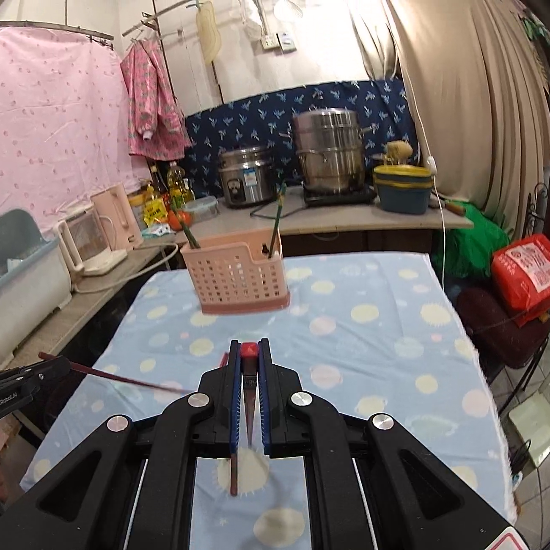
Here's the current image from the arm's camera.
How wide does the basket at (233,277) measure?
18.1 cm

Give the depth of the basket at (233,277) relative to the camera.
48.6 cm

